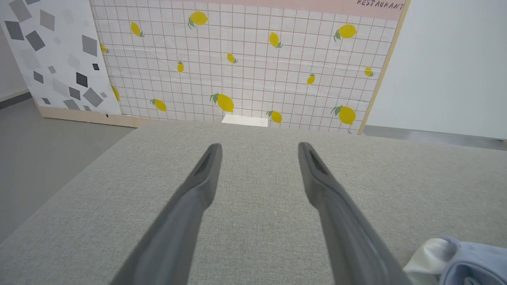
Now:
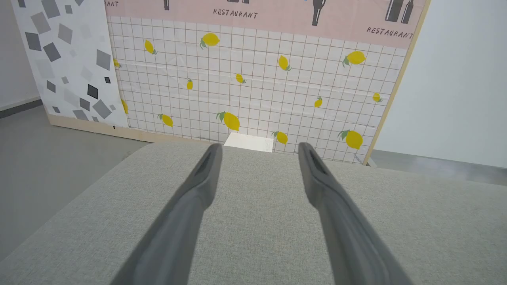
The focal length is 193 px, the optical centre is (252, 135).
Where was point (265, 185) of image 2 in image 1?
[260, 154]
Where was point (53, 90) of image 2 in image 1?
[40, 81]
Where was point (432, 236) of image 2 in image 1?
[418, 191]
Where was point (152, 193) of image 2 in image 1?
[151, 167]
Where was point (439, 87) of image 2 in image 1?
[430, 59]
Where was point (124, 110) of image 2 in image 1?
[116, 97]
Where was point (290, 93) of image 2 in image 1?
[282, 71]
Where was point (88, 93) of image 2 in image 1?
[78, 82]
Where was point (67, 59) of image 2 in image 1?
[52, 47]
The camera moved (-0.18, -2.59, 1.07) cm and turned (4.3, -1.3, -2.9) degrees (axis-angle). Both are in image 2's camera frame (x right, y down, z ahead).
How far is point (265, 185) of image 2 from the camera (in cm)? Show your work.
Same point in image 1: (260, 154)
Lens distortion: small
Corrected for the turn = (260, 154) rotated by (-4.3, 1.3, 2.9) degrees = (263, 169)
Shift in y = 169 - 185 = -16 px
Pixels from centre = 169 - 135 = 34 px
Depth = (focal length * move down - pixels from centre * move ahead) / shift = (193 * (-2.59) - 34 * 1.07) / (-16) = (-499.87 - 36.38) / (-16) = -536.25 / (-16) = 33.5 cm
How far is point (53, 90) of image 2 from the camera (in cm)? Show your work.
Same point in image 1: (40, 81)
Lens distortion: too large to triangulate
Estimated depth ≈ 104.6 cm
